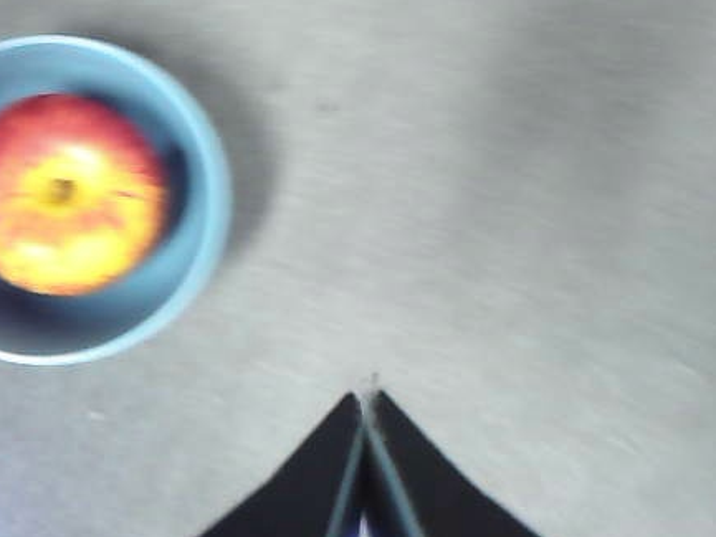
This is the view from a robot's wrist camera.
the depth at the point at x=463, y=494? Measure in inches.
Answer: 3.7 inches, roughly.
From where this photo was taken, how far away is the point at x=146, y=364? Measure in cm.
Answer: 33.3 centimetres from the camera.
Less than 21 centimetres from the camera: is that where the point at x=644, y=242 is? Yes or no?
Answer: No.
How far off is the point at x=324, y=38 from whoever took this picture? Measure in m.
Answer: Somewhere near 0.346 metres.
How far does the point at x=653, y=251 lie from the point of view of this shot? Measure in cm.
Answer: About 36.4 centimetres.
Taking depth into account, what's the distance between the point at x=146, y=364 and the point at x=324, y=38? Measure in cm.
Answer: I get 16.9 centimetres.
